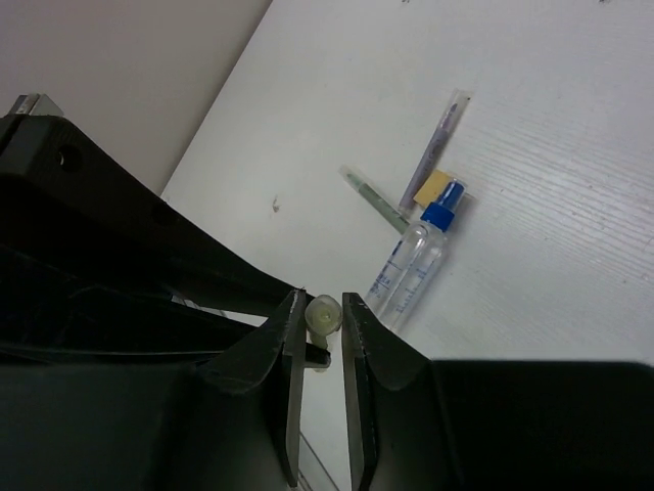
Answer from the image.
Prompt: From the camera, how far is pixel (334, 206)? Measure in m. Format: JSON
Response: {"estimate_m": 0.42}

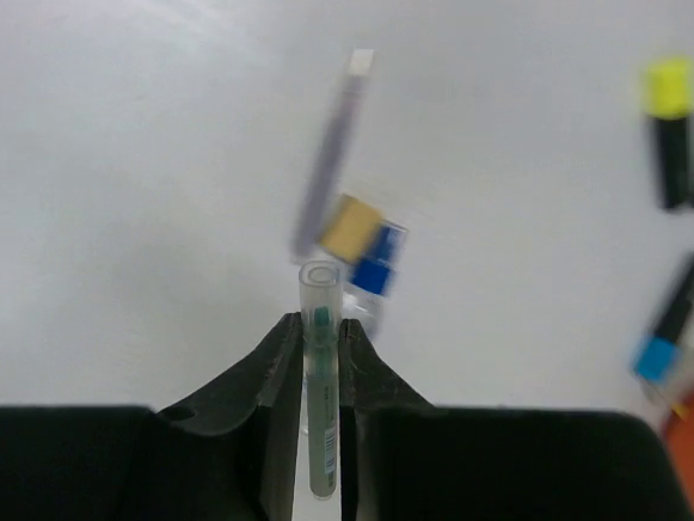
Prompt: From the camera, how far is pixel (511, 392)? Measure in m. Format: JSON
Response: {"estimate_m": 0.34}

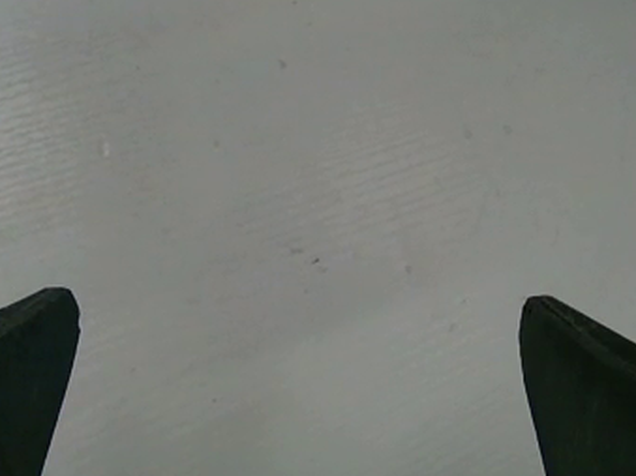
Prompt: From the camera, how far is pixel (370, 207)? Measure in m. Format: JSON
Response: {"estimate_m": 0.27}

